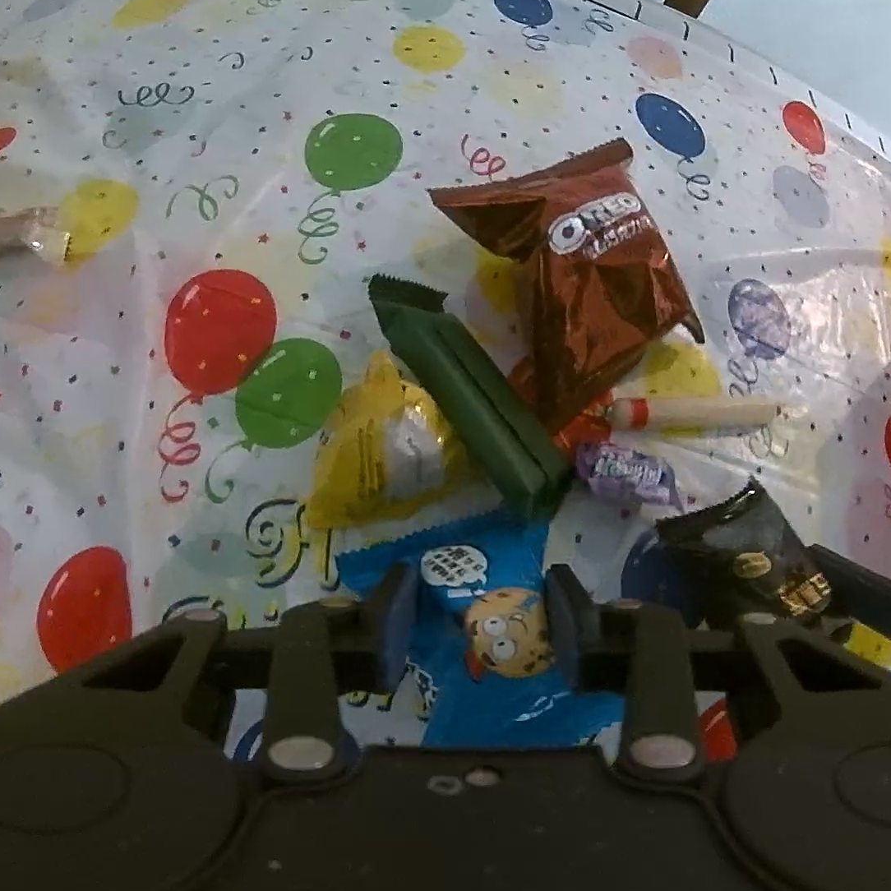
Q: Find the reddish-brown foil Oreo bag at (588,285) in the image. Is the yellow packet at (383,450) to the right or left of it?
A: Left
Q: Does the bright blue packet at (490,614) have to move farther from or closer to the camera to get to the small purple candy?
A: Farther
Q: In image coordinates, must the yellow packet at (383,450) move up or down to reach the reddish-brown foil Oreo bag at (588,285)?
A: Up
